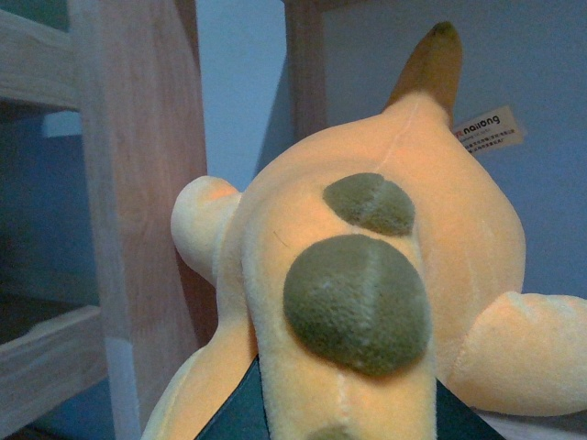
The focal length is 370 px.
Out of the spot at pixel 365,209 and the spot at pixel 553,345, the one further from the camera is the spot at pixel 553,345.
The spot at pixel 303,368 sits 6.2 centimetres from the camera.
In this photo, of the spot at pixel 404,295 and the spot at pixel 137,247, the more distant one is the spot at pixel 137,247.
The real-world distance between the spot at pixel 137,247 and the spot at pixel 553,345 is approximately 15.8 centimetres.
